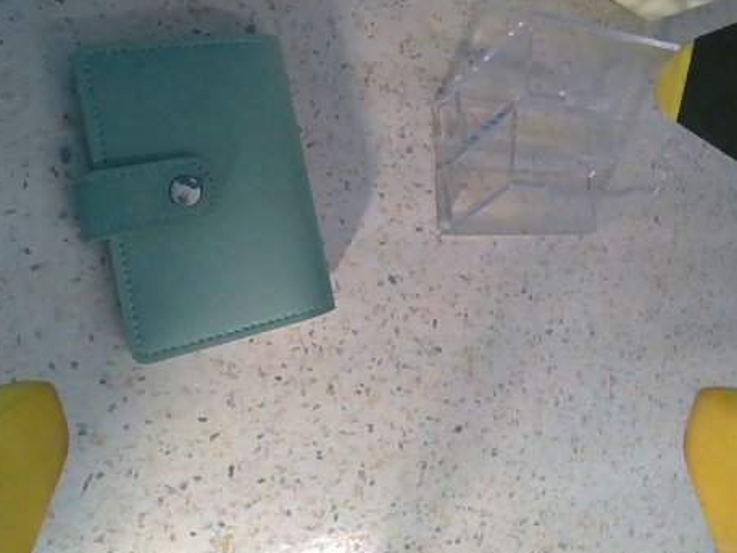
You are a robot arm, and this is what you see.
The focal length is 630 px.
**Question:** Are you pointing at the metal snap stud at (x=187, y=189) closely enough that the miss is under 0.03 m?
**Answer:** no

**Question:** Please estimate how far the metal snap stud at (x=187, y=189) lies ahead of the gripper tips along its pointing axis.
**Answer:** 0.113 m

